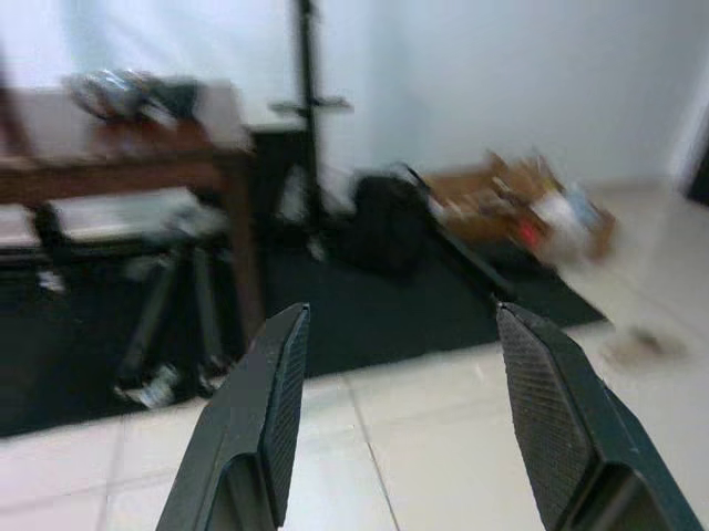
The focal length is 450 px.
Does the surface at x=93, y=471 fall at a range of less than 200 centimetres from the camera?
yes
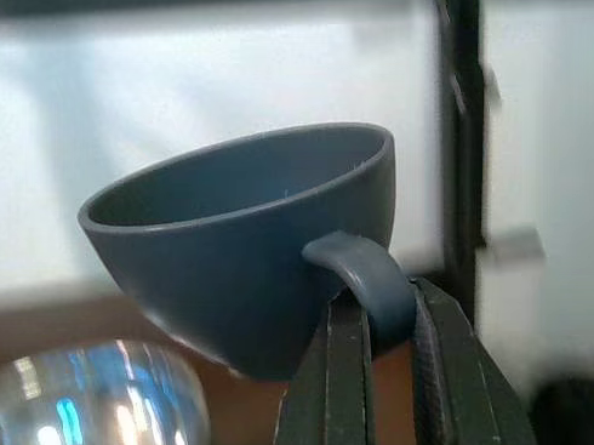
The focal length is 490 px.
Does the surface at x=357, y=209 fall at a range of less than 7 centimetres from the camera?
no
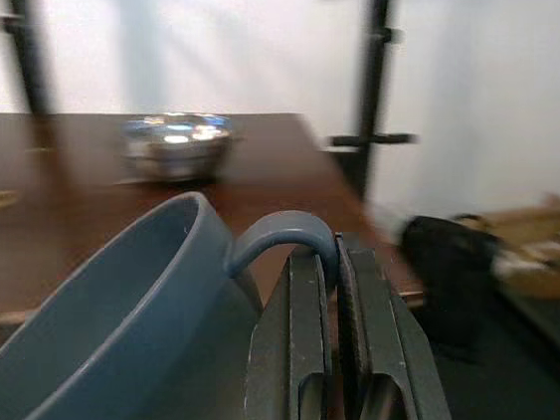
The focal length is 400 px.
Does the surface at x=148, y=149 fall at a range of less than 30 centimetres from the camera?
no
